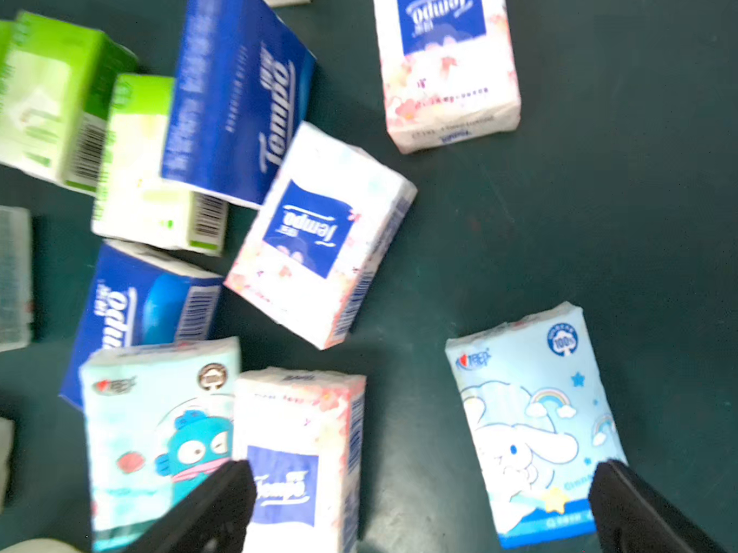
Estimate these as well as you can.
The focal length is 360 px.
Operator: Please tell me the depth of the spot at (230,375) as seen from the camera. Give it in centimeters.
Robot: 16.3 centimeters or so.
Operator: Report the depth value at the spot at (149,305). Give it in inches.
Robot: 7.0 inches.
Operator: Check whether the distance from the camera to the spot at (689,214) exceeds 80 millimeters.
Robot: yes
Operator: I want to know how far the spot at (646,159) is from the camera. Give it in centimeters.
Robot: 14.9 centimeters from the camera.
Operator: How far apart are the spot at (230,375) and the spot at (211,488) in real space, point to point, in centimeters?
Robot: It comes to 8.1 centimeters.
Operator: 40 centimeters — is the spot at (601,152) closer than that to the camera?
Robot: yes
